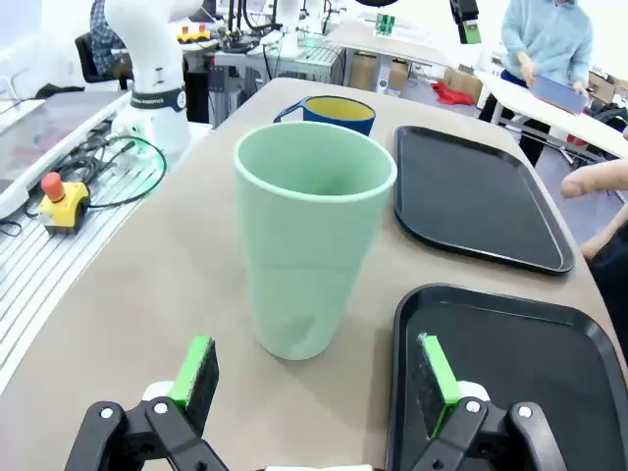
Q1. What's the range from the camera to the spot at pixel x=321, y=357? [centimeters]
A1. Approximately 27.2 centimeters

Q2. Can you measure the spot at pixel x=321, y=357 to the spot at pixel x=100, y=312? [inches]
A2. Approximately 7.8 inches

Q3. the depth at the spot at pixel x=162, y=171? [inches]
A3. Approximately 27.7 inches

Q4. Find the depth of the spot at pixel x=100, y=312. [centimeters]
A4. Approximately 27.2 centimeters

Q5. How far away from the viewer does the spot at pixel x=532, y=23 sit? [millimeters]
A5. Approximately 1156 millimeters

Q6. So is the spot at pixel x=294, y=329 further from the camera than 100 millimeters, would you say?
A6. Yes

